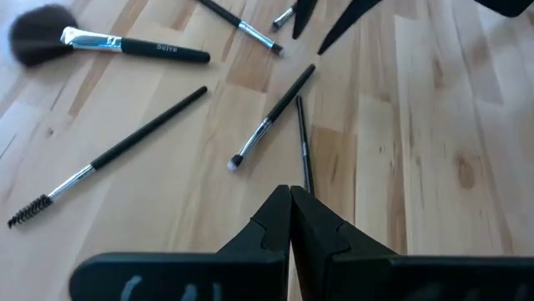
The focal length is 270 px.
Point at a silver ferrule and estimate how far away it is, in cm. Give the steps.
Pixel: (84, 40)
Edges: (62, 35), (120, 47)
Apparent size = sqrt((120 - 62)^2 + (47 - 35)^2) = 59 px
Actual size: about 4.5 cm
Distance from the camera = focal length * actual size / apparent size = 270 * 4.5 / 59 = 20.6 cm
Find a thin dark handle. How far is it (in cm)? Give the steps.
Pixel: (148, 128)
Edges: (93, 167), (205, 87)
Apparent size = sqrt((205 - 93)^2 + (167 - 87)^2) = 138 px
Actual size: about 10.2 cm
Distance from the camera = focal length * actual size / apparent size = 270 * 10.2 / 138 = 20.0 cm
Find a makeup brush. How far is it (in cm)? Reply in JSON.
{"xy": [277, 109], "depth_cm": 23.2}
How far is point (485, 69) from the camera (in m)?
0.324
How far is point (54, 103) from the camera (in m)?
0.198
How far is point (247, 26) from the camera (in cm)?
26.5
